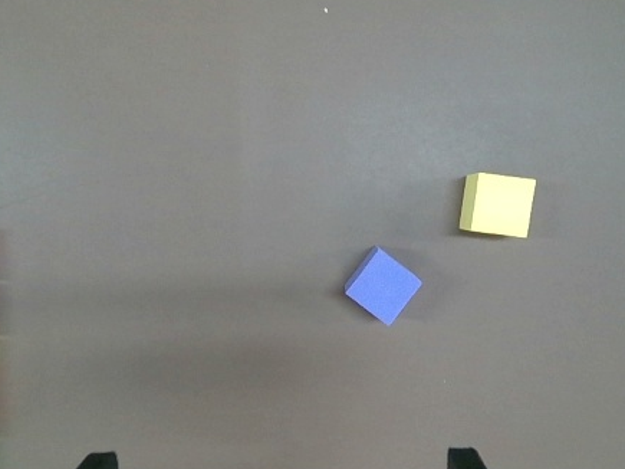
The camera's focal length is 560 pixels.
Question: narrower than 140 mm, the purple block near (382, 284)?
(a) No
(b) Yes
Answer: (b)

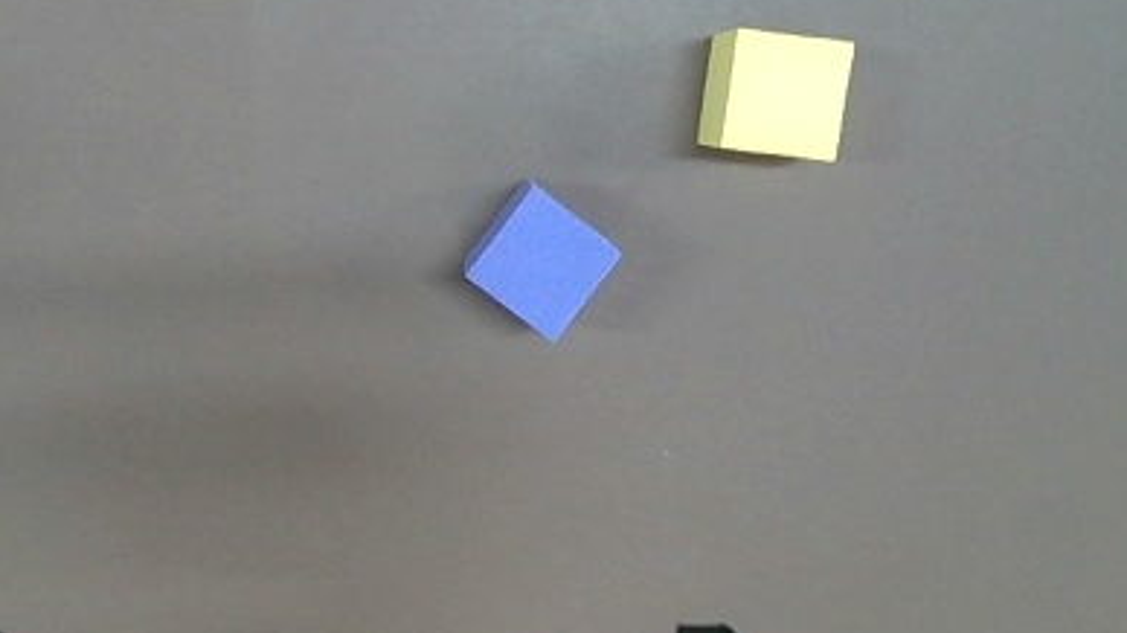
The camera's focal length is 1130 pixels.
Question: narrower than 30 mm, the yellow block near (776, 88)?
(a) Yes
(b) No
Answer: (b)

